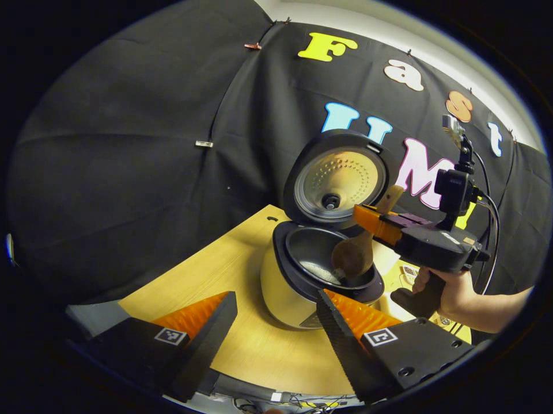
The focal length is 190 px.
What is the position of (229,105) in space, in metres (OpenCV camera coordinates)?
(-0.229, -0.568, 0.757)

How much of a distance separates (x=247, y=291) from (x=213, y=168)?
70.1 cm

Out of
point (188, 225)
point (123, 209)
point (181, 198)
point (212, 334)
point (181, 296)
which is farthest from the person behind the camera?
point (188, 225)

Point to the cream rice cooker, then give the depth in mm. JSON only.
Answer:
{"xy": [280, 287], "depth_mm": 273}

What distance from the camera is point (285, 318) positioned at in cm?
26.7

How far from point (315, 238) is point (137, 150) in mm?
688

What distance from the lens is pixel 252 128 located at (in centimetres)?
81.4

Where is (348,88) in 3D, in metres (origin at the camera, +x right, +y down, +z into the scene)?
(0.346, -0.645, 0.657)

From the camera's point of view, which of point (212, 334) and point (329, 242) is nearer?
point (212, 334)

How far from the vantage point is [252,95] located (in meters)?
0.758

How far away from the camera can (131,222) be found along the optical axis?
594 mm

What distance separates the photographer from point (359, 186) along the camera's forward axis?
1.262ft

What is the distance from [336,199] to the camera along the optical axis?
40.1 cm

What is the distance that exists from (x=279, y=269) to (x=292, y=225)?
154 millimetres

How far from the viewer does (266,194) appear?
0.910 meters

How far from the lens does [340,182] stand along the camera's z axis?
1.245ft

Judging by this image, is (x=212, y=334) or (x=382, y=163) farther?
(x=382, y=163)

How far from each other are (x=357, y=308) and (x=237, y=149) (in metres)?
0.877

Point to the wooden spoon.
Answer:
[352,256]
